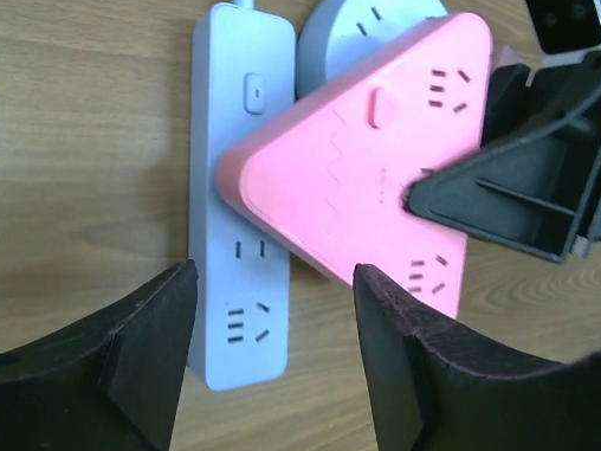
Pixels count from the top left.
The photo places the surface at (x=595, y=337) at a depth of 47.2 centimeters.
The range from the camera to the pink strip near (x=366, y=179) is 19.4 centimeters.
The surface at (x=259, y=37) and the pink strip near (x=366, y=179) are 8.1 centimeters apart.
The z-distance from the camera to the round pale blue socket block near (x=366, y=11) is 23.2 centimeters.
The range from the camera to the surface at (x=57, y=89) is 18.7 centimeters.
